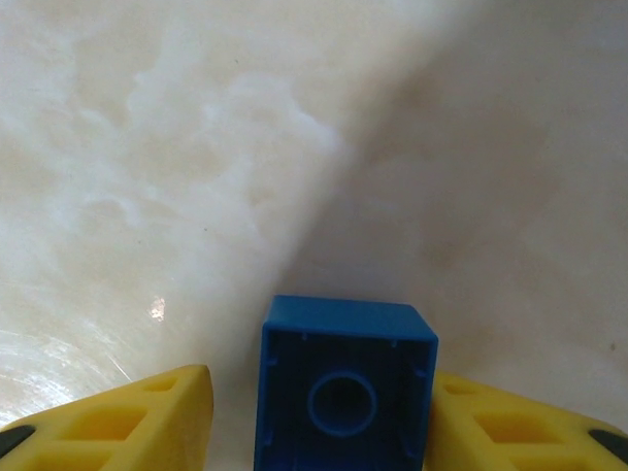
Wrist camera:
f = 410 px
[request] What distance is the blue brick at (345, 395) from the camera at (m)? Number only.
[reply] 0.085
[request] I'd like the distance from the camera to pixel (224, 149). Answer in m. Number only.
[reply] 0.092
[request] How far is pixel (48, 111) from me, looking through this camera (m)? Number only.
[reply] 0.091
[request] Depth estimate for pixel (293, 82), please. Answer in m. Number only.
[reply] 0.090
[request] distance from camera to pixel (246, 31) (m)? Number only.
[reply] 0.088
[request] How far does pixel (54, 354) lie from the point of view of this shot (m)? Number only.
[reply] 0.098
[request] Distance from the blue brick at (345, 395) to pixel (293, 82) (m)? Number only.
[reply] 0.068
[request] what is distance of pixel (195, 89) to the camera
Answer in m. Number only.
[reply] 0.090
